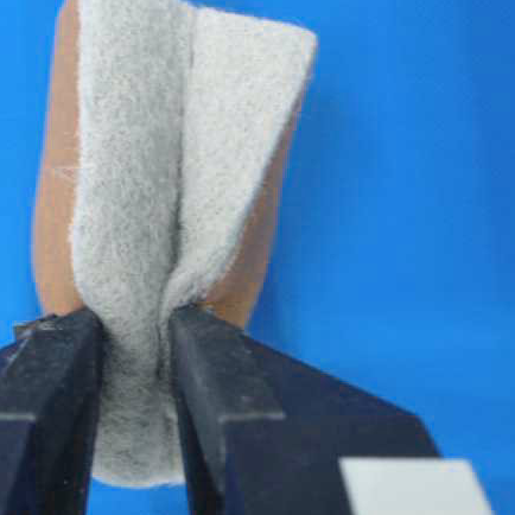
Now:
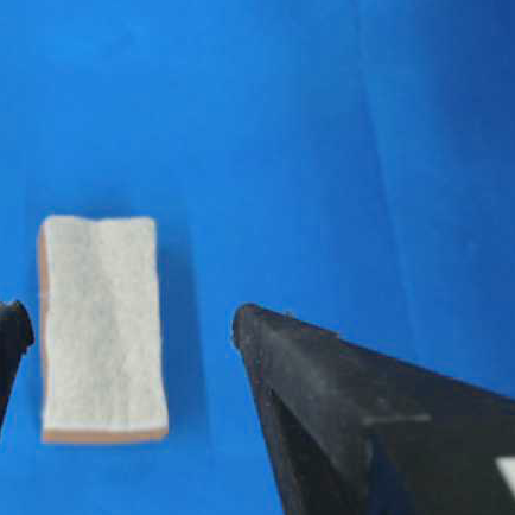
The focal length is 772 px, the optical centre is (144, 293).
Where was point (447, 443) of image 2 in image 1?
on the gripper
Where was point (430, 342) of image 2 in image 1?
out of view
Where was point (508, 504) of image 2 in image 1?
on the gripper
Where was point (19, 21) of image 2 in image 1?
out of view
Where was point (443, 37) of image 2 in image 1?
out of view
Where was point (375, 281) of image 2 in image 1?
out of view
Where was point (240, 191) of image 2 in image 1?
out of view
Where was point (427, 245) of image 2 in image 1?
out of view
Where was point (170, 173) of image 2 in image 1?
out of view
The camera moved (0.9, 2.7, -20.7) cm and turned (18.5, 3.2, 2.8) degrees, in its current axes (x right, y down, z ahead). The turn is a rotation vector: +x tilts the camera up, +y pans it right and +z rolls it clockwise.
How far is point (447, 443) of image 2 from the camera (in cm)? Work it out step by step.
In image 1: it moves with the camera, so can't triangulate
Depth by eye ≈ 7.8 cm
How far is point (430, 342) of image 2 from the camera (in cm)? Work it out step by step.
In image 1: out of view, so can't triangulate
Depth by eye ≈ 41.2 cm
